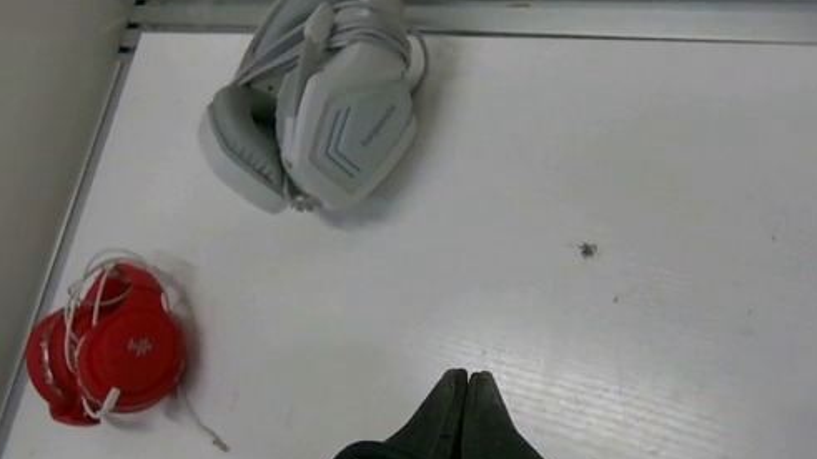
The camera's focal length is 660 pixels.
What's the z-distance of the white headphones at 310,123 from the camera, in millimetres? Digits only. 430
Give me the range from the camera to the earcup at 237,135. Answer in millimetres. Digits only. 446
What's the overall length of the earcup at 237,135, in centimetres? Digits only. 8.5
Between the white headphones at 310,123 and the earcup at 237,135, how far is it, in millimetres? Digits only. 57
